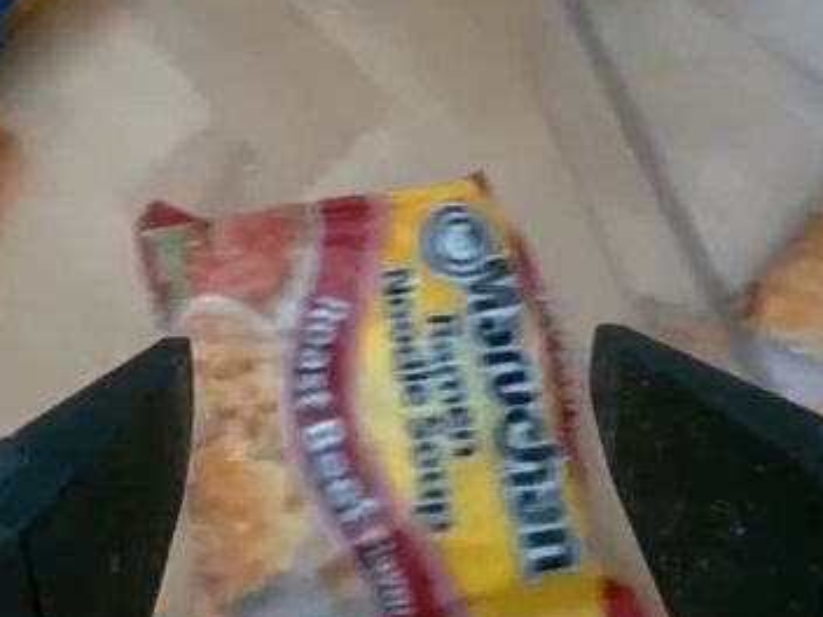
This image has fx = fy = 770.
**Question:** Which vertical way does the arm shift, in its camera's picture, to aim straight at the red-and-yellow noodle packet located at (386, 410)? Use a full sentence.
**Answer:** In the wrist camera frame, the gripper points at the red-and-yellow noodle packet located at (386, 410) by going down.

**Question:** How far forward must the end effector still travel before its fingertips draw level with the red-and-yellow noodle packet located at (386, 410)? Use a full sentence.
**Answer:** The along-axis distance from the fingertips to the red-and-yellow noodle packet located at (386, 410) works out to 66 mm.

